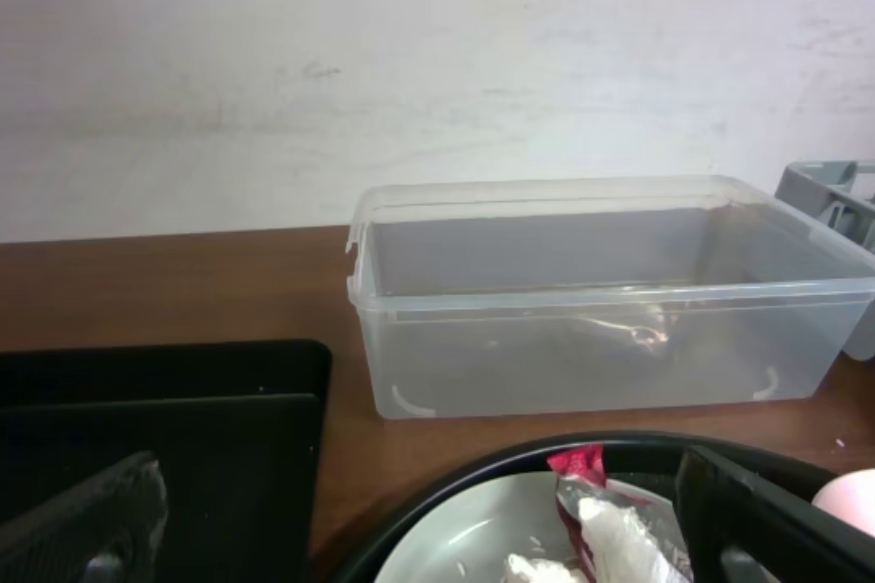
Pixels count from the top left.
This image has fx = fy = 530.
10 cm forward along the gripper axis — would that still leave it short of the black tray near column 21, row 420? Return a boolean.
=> True
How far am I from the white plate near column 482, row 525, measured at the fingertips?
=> Something like 18.6 cm.
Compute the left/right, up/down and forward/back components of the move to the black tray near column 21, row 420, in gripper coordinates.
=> Move 26.7 cm to the left, 15.5 cm down and 20.3 cm forward.
